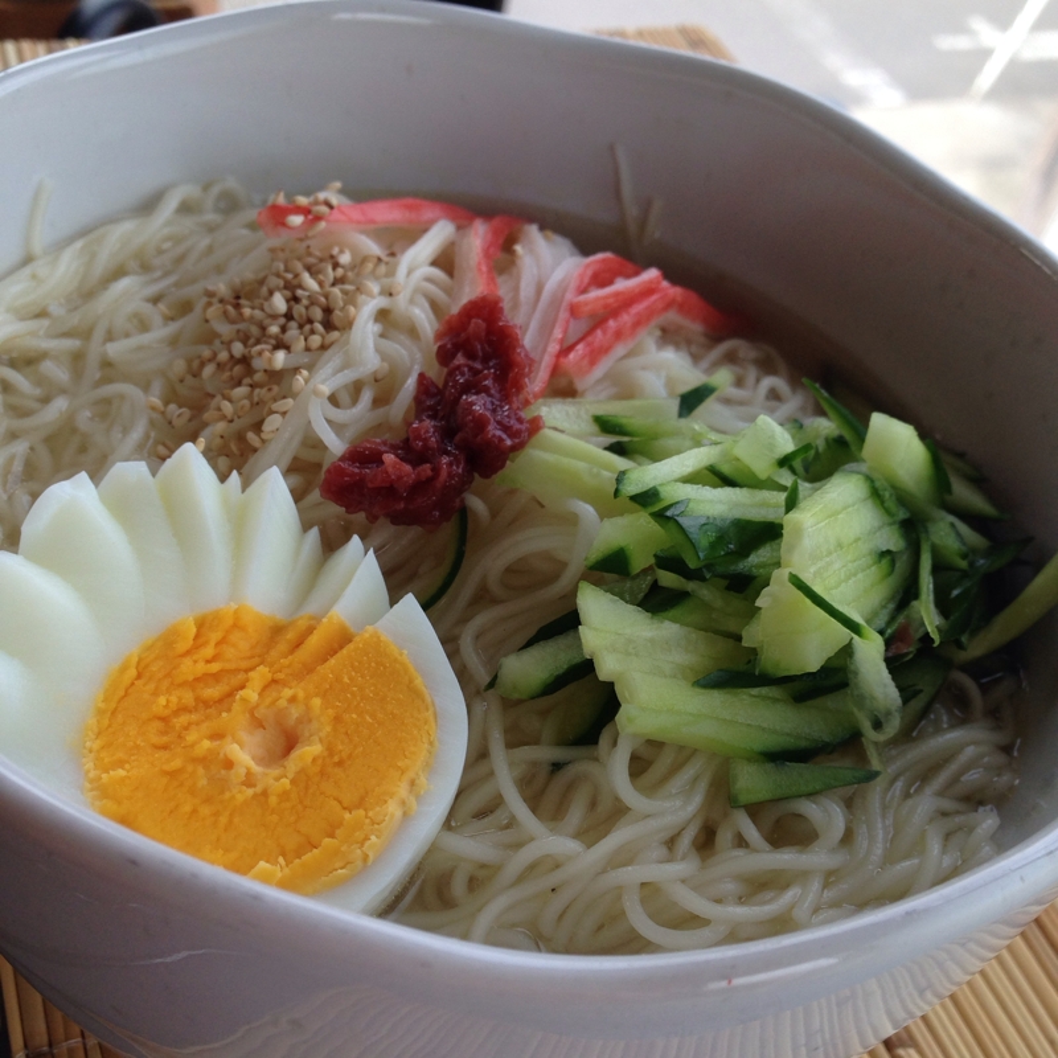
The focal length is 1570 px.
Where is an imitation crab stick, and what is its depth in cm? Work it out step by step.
Pixel: (360, 214)
Endpoints: (257, 220), (474, 214)
Size in the image = sqrt((474 - 257)**2 + (220 - 214)**2) = 217 px
Physical size ~ 3.1 cm
Depth = focal length * physical size / size in the image = 1570 * 3.1 / 217 = 22.4 cm
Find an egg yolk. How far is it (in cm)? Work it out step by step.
Pixel: (262, 743)
Endpoints: (87, 735), (431, 751)
Size in the image = sqrt((431 - 87)**2 + (751 - 735)**2) = 344 px
Physical size ~ 3.7 cm
Depth = focal length * physical size / size in the image = 1570 * 3.7 / 344 = 16.9 cm
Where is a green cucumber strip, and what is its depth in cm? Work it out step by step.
Pixel: (735, 709)
Endpoints: (616, 685), (857, 730)
Size in the image = sqrt((857 - 616)**2 + (730 - 685)**2) = 245 px
Physical size ~ 2.8 cm
Depth = focal length * physical size / size in the image = 1570 * 2.8 / 245 = 17.9 cm
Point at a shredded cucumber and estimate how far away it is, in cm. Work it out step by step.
Pixel: (767, 583)
Endpoints: (501, 480), (1037, 619)
Size in the image = sqrt((1037 - 501)**2 + (619 - 480)**2) = 554 px
Physical size ~ 6.6 cm
Depth = focal length * physical size / size in the image = 1570 * 6.6 / 554 = 18.7 cm
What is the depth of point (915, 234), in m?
0.221
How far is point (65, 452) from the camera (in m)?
0.212
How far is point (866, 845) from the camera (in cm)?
18.4
